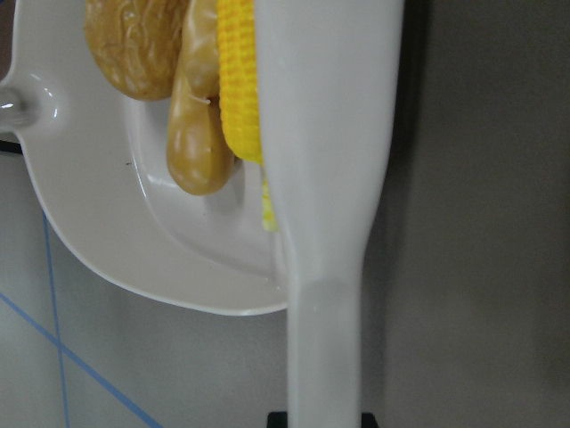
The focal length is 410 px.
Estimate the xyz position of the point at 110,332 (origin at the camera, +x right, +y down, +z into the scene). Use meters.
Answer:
(-0.165, 0.112, 0.388)

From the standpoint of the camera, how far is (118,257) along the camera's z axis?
0.789 ft

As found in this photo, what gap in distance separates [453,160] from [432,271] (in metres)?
0.05

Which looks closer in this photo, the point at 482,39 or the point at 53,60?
the point at 482,39

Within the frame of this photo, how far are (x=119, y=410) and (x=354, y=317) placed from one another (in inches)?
14.51

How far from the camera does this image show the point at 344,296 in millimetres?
117

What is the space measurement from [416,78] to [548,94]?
46mm

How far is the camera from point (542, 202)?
0.14 meters

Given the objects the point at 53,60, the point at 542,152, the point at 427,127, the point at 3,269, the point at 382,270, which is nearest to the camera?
the point at 542,152

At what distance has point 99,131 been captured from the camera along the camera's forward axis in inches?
10.85

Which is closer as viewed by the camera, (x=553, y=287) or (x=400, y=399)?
(x=553, y=287)

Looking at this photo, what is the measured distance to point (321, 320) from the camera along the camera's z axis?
0.385ft

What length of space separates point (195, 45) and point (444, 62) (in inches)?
4.17

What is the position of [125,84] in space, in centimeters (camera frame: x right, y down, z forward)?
(-8.7, -7.0, 22.4)

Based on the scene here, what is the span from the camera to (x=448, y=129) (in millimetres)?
156

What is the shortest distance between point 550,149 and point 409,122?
5.1 cm

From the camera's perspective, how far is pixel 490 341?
0.16 m

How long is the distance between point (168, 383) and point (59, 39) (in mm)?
258

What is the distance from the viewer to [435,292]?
16.8cm

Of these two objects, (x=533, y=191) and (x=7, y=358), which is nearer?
(x=533, y=191)

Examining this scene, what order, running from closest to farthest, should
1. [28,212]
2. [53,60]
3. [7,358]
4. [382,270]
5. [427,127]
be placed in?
[427,127], [382,270], [53,60], [28,212], [7,358]

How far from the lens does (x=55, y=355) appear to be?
1.663 feet

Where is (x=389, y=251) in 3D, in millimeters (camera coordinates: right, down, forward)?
(45, 17, 179)
